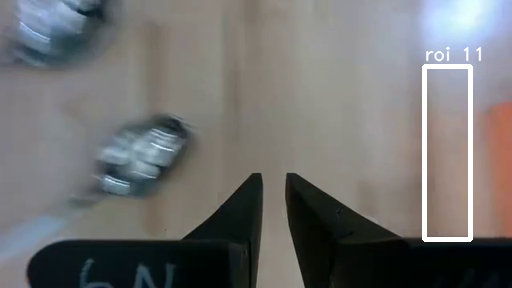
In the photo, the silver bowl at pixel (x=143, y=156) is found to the left of the gripper.
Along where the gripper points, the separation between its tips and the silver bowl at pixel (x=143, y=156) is 1.0 centimetres.
